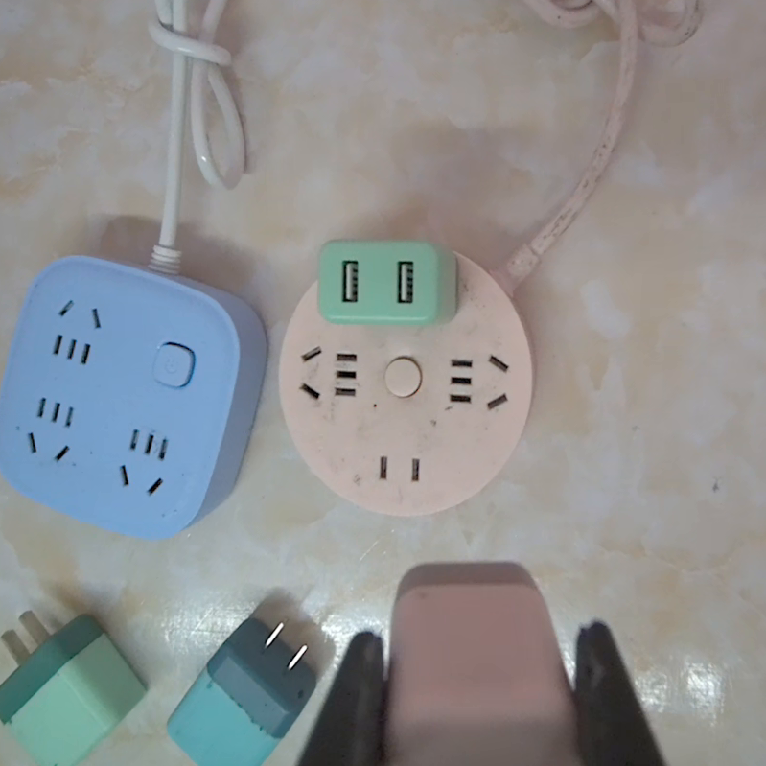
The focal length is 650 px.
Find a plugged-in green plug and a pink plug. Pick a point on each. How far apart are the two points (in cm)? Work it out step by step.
Plugged-in green plug: at (385, 282), depth ≈ 20.4 cm
Pink plug: at (462, 701), depth ≈ 7.8 cm
Difference across the image ≈ 5.8 cm
Depth difference = 20.4 - 7.8 = 12.6 cm
Straight-line distance = √(difference across the image² + depth difference²) = √(5.8² + 12.6²) = 13.9 cm
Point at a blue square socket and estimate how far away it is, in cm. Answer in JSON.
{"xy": [128, 397], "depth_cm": 25.8}
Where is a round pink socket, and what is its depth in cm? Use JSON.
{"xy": [406, 411], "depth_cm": 24.8}
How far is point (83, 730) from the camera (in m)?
0.264
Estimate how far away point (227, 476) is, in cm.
27.3
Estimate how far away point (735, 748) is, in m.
0.263
